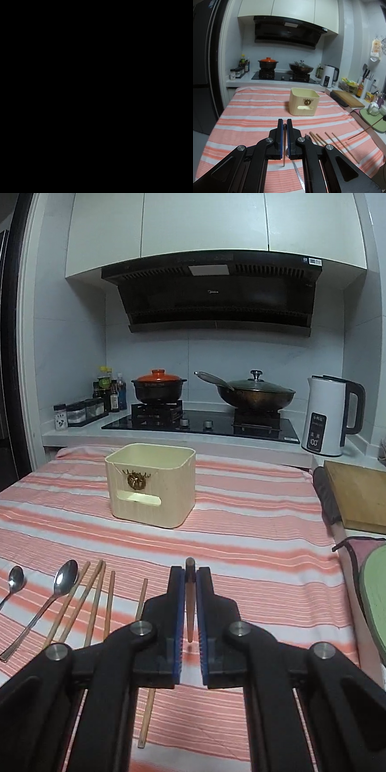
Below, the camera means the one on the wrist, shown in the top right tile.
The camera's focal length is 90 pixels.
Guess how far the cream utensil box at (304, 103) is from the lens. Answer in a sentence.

The depth of the cream utensil box at (304, 103) is 49.4 centimetres.

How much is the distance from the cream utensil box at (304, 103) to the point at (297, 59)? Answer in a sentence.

The 3D distance between the cream utensil box at (304, 103) and the point at (297, 59) comes to 104.0 centimetres.

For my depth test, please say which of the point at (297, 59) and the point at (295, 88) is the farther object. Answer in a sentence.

Looking at the point at (297, 59) and the point at (295, 88), the one further back is the point at (297, 59).

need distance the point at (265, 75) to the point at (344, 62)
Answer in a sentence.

The distance separating the point at (265, 75) and the point at (344, 62) is roughly 99.6 centimetres.

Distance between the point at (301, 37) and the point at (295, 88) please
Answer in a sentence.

The estimated distance from the point at (295, 88) to the point at (301, 37) is 88.7 centimetres.

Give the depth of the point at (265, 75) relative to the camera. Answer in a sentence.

Seen from the camera, the point at (265, 75) lies at a depth of 99.4 centimetres.

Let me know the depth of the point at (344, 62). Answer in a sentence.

Measured from the camera, the point at (344, 62) is 96.8 centimetres away.

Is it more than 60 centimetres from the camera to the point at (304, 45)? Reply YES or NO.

YES

